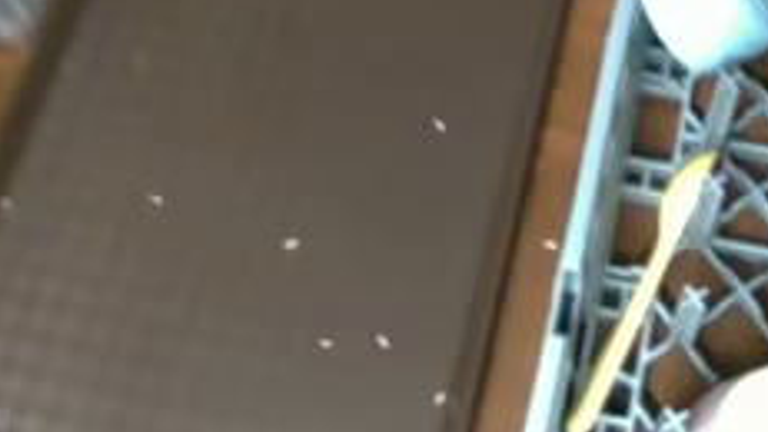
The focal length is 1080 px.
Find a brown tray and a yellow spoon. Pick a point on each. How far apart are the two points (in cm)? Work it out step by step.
Brown tray: pixel (211, 317), depth ≈ 56.8 cm
Yellow spoon: pixel (683, 191), depth ≈ 54.1 cm
Difference in the image plane ≈ 25.4 cm
Depth difference = 56.8 - 54.1 = 2.7 cm
Straight-line distance = √(difference in the image plane² + depth difference²) = √(25.4² + 2.7²) = 25.5 cm
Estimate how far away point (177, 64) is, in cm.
63.3
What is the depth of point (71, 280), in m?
0.58
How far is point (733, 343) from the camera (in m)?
0.54
